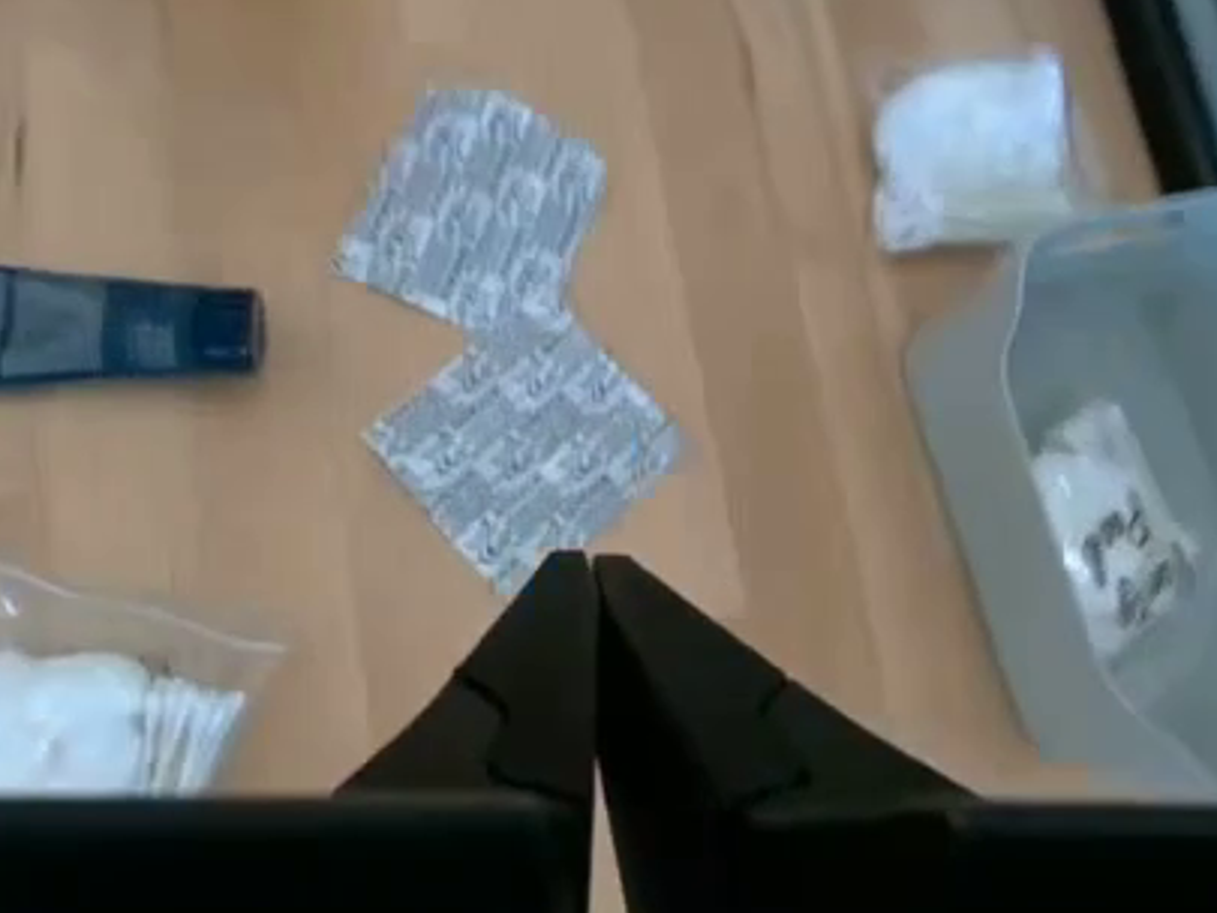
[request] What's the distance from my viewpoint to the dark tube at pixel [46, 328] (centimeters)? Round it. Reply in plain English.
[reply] The dark tube at pixel [46, 328] sits 32 cm from the camera.
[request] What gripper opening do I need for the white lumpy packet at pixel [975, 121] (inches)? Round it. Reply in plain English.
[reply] The white lumpy packet at pixel [975, 121] is approximately 3 in in width.
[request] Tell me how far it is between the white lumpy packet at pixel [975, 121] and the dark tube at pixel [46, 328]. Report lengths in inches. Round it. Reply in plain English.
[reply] The distance separating the white lumpy packet at pixel [975, 121] and the dark tube at pixel [46, 328] is roughly 14 in.
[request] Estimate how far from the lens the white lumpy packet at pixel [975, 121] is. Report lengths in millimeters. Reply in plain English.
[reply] The white lumpy packet at pixel [975, 121] is at a depth of 385 mm.
